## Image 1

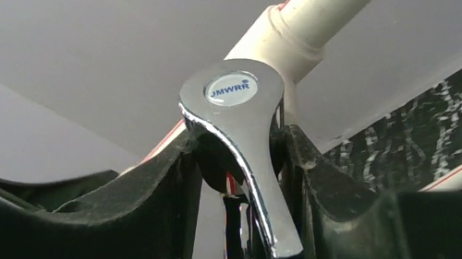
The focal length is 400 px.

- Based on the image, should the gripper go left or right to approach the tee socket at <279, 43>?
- right
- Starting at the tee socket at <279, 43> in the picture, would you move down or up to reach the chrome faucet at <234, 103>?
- down
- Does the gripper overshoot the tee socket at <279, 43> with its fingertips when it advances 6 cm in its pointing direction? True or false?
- true
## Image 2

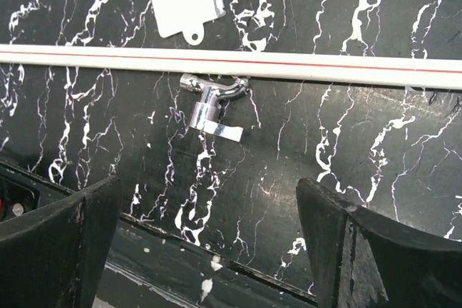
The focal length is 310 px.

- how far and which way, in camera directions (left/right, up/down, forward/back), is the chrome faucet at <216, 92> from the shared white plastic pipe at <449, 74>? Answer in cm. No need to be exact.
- left 21 cm; down 0 cm; forward 7 cm
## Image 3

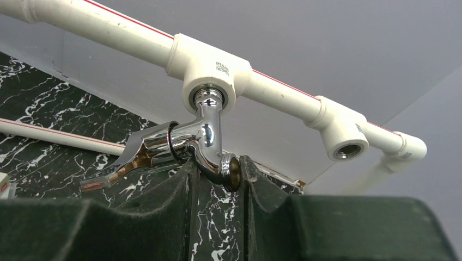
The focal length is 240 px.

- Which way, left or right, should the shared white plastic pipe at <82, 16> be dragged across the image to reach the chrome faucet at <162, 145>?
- right
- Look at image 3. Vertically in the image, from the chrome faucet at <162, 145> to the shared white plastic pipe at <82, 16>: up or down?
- up
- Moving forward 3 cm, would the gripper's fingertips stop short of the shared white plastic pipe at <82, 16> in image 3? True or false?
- true
